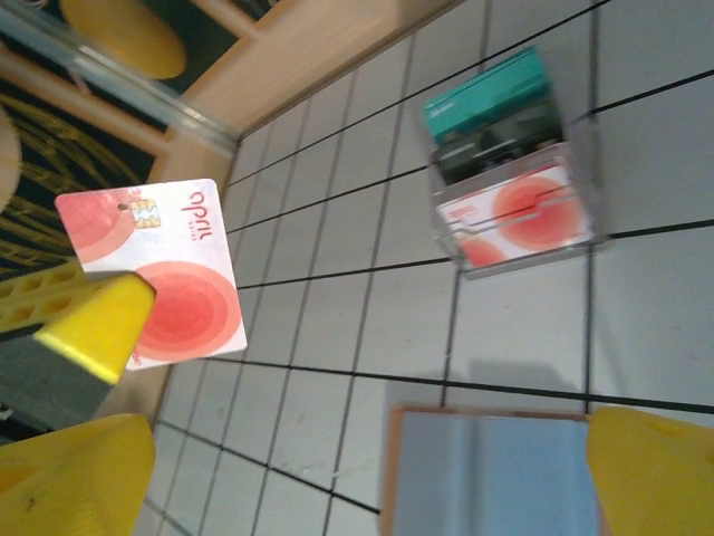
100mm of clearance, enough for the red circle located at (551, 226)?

yes

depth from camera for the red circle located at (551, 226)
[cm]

I'd estimate 28.0cm.

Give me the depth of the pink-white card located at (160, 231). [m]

It's roughly 0.165m from the lens.

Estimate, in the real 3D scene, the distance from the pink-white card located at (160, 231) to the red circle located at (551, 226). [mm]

Just about 230mm.

